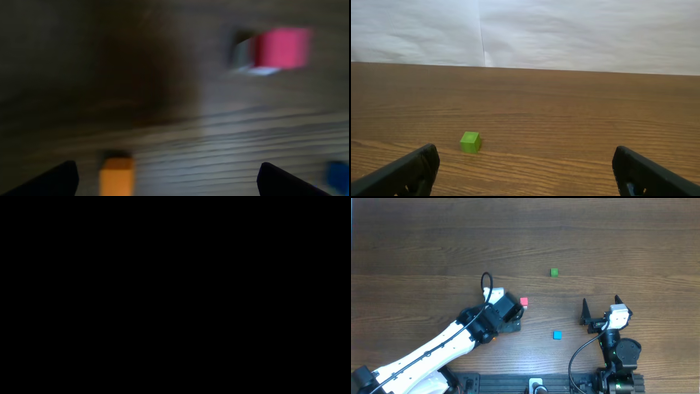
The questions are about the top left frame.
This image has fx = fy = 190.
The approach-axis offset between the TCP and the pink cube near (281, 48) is 6.9 cm.
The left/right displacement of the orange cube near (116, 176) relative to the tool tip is 4.4 cm left.
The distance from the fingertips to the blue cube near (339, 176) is 20.5 cm.
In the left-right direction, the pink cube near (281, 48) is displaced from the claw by 7.7 cm right.
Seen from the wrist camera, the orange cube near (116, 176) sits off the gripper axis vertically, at 5.1 cm down.
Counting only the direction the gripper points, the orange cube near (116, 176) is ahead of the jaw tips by 4.2 cm.
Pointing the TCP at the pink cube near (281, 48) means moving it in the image up.
